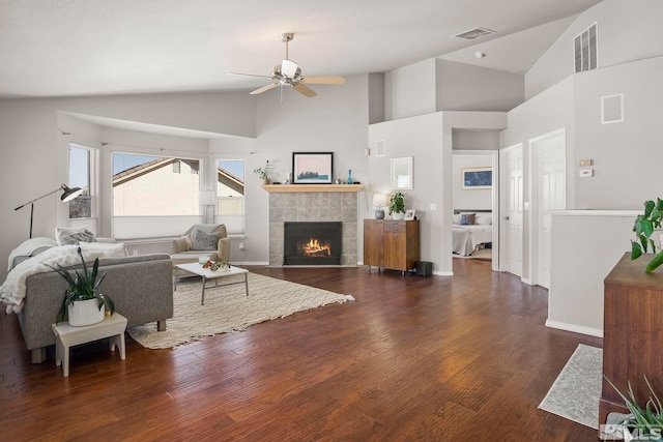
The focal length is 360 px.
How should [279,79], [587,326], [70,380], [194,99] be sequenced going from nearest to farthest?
[70,380] → [587,326] → [279,79] → [194,99]

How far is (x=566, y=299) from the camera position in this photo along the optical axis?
348 cm

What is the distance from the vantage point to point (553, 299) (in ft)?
11.7

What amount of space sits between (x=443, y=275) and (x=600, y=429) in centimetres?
462

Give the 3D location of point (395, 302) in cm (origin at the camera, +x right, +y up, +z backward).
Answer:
(80, -102, -455)

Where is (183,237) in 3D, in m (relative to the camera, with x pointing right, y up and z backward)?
(-2.61, -0.29, -6.45)

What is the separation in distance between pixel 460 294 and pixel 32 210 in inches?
234

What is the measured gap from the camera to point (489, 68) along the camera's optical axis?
645 centimetres

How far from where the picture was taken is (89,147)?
6199 millimetres

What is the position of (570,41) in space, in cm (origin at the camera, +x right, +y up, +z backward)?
(336, 252, -513)

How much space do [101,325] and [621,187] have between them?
526cm

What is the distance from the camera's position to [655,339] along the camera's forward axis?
1553 millimetres

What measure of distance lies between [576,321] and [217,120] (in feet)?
21.2

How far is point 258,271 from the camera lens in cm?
675

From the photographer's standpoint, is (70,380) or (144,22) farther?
(144,22)

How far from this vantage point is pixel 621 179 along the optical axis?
406 centimetres

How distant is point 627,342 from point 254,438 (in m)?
1.84

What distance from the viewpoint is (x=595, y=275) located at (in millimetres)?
3305

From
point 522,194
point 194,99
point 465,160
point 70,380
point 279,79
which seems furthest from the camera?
point 465,160

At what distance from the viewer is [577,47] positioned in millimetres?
4973

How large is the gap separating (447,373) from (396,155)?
15.4 feet

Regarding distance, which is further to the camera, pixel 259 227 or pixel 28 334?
pixel 259 227

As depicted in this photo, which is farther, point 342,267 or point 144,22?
point 342,267
